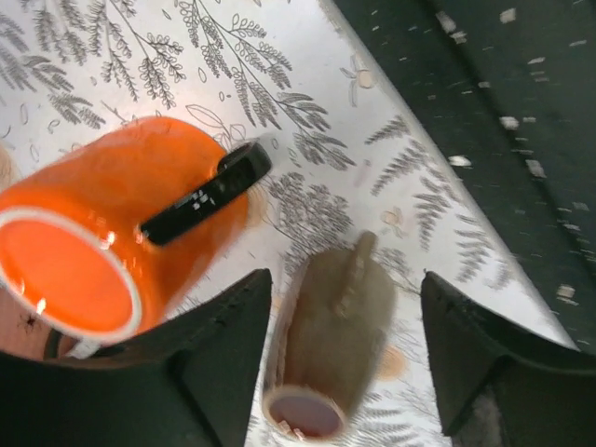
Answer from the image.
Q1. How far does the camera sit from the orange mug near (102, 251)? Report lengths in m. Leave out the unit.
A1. 0.151

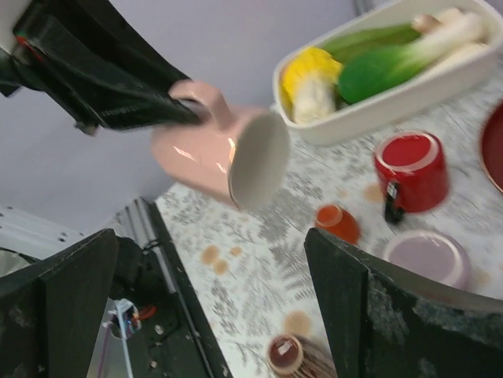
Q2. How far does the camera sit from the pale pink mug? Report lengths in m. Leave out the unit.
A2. 0.247

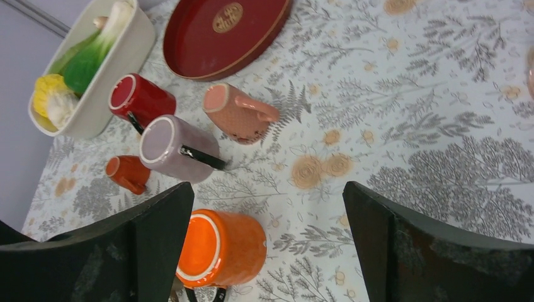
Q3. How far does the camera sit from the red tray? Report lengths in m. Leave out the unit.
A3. 0.527

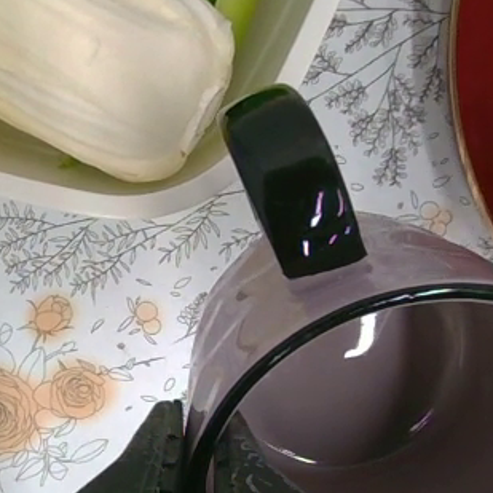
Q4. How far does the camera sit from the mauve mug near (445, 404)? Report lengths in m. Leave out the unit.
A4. 0.185

